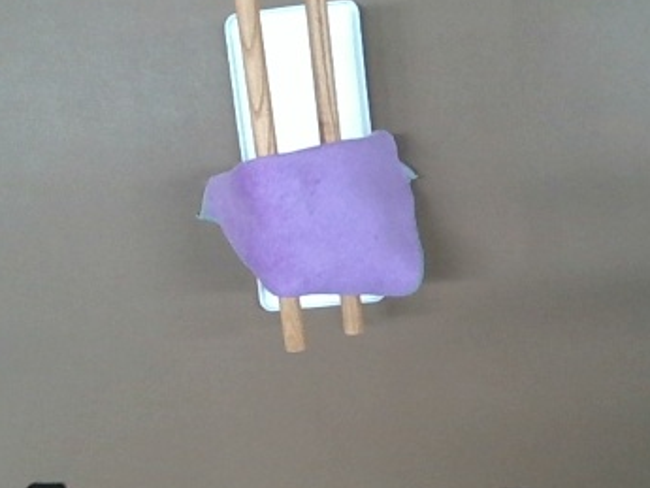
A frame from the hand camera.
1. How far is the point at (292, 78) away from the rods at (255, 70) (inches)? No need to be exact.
The real-world distance between the point at (292, 78) and the rods at (255, 70) is approximately 5 inches.
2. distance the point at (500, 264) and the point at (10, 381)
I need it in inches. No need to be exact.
The Euclidean distance from the point at (500, 264) to the point at (10, 381) measures 17 inches.
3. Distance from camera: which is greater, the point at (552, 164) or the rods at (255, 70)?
Between the rods at (255, 70) and the point at (552, 164), the one that lies farther from the camera is the point at (552, 164).
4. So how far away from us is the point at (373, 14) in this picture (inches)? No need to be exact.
The distance between the camera and the point at (373, 14) comes out to 23 inches.
